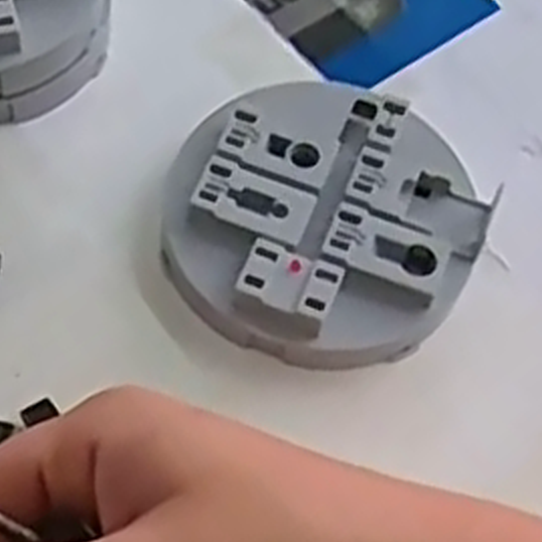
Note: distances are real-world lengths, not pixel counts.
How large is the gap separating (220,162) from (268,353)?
0.215 ft

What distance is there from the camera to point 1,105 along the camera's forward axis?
0.399 metres

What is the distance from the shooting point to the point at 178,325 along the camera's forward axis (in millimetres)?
377

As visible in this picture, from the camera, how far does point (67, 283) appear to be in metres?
0.383

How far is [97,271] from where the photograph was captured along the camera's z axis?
0.386 m

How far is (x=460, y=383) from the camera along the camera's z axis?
0.379 meters

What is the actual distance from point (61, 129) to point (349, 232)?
11.3cm

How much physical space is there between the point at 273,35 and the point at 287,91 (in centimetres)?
4.5

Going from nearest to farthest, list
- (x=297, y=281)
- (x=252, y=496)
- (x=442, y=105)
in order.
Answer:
(x=252, y=496) < (x=297, y=281) < (x=442, y=105)

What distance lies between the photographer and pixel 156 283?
38.5 cm

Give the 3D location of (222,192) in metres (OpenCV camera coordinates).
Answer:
(-0.016, -0.025, 0.380)

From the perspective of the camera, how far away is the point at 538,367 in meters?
0.383

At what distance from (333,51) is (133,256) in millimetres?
120

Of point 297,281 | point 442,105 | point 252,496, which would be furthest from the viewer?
point 442,105

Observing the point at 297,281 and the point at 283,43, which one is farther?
the point at 283,43

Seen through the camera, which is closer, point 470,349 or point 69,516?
point 69,516

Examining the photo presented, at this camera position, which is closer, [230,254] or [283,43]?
[230,254]

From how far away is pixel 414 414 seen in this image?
375mm

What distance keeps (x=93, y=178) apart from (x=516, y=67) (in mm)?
161

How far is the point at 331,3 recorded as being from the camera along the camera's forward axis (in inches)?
17.90

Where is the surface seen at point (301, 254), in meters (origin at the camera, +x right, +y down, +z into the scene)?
(0.009, -0.005, 0.370)

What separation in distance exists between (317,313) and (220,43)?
130 mm

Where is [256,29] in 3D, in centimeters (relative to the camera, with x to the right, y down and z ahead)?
(-0.5, -9.0, 44.5)
